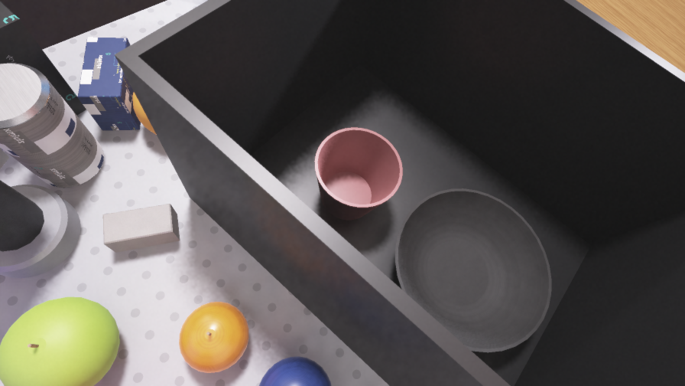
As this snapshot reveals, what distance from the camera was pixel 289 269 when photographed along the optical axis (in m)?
0.323

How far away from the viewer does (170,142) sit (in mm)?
293

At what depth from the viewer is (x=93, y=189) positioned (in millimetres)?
417

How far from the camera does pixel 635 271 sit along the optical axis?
1.202 ft

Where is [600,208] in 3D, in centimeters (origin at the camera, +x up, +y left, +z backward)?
(-1.8, -29.1, -43.4)

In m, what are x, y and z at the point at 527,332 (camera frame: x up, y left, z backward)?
(-0.137, -0.182, -0.379)

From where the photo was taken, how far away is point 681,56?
1.821 meters

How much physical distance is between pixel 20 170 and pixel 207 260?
0.224 m

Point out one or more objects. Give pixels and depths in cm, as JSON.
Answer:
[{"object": "block", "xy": [141, 227], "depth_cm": 37.6}, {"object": "bowl", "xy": [475, 268], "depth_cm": 44.1}, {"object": "box", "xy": [107, 86], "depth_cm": 39.8}, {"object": "can", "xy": [44, 129], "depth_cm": 33.1}]

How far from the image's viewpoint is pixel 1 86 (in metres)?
0.317

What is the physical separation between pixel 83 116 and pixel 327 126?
0.285 metres

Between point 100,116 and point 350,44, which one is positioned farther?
point 350,44

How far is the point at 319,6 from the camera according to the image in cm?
35.6

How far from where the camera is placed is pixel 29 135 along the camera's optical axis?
325 millimetres

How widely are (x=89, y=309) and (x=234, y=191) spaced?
0.581ft

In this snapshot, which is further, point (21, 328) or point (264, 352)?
point (264, 352)

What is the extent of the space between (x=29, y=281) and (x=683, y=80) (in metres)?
0.598

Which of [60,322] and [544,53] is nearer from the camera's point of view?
[60,322]
